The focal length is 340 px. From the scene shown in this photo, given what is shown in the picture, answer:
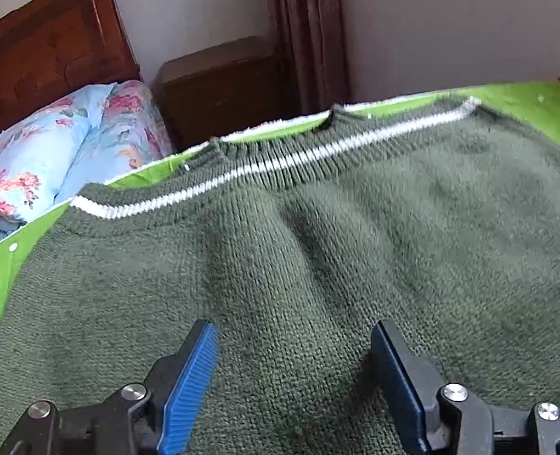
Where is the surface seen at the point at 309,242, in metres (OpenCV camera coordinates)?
(0.015, 0.008, 0.168)

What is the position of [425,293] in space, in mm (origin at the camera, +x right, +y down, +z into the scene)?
(62, 28, 133)

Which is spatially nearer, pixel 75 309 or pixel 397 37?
pixel 75 309

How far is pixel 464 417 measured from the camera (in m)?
0.060

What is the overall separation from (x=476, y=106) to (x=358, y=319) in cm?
22.3

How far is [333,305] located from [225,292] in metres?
0.050

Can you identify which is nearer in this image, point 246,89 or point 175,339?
point 175,339

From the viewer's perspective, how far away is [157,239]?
0.197 meters

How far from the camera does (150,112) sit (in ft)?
3.899

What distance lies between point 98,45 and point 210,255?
1.491 meters

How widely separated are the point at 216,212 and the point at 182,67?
4.413 ft

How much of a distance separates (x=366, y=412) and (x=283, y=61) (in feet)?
4.623

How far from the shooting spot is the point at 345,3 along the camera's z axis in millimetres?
1041

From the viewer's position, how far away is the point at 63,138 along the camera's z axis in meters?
0.787

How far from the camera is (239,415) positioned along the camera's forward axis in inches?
4.46

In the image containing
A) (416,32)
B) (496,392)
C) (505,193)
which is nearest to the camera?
(496,392)

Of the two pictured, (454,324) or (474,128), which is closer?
(454,324)

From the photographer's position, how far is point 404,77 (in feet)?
3.047

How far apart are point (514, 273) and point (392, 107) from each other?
0.749 ft

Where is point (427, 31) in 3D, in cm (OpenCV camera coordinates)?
(38.6, -52.6, 72.7)

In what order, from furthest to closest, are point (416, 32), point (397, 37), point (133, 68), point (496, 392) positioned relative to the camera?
point (133, 68), point (397, 37), point (416, 32), point (496, 392)

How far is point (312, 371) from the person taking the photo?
0.391 ft

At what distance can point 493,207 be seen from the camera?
6.25 inches
